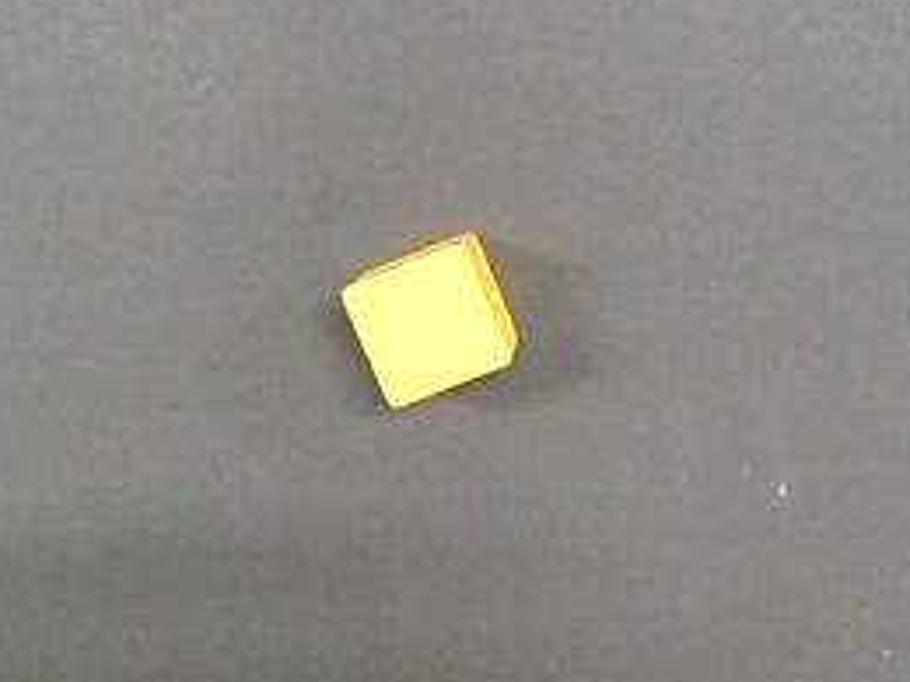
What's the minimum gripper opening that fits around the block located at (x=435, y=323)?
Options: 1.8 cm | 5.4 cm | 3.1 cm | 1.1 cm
5.4 cm
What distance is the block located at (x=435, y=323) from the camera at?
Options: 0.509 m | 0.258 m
0.509 m
